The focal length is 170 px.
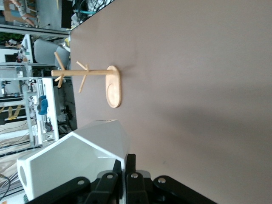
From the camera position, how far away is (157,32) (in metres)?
0.58

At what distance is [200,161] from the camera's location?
513 mm

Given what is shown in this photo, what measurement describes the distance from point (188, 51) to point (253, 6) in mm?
178

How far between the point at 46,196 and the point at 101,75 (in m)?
0.93

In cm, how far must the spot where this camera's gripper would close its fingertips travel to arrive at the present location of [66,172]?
7.0

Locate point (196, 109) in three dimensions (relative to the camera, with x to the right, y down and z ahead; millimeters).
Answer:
(180, 21, 501)

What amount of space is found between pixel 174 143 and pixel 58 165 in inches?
18.98

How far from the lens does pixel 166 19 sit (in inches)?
21.31

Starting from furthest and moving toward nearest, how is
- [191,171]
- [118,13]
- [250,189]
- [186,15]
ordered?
[118,13], [191,171], [186,15], [250,189]

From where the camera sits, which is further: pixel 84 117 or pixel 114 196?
pixel 84 117

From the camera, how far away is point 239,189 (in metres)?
0.43

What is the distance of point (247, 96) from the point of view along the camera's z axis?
0.39m

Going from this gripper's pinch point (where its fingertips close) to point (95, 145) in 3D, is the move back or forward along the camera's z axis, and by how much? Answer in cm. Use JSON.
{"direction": "back", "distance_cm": 2.3}

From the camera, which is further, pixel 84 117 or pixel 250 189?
pixel 84 117

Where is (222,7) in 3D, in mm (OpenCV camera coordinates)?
(211, -234, 402)

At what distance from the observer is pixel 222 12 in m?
0.40

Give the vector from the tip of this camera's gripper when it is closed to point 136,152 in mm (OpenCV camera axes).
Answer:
(7, 184, 634)

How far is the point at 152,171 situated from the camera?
716mm

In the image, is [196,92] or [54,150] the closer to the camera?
[54,150]

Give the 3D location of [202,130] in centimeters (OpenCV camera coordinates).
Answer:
(19.8, 8.3, 49.2)

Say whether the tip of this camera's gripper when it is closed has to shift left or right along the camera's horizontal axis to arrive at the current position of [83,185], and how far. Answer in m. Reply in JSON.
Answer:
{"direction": "left", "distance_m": 0.024}

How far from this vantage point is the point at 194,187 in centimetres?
54.5

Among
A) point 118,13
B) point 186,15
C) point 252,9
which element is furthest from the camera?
point 118,13

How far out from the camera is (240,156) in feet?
1.36

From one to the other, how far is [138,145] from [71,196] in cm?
69.0

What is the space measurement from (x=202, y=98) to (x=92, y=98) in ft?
2.73

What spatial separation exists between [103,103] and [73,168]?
0.84m
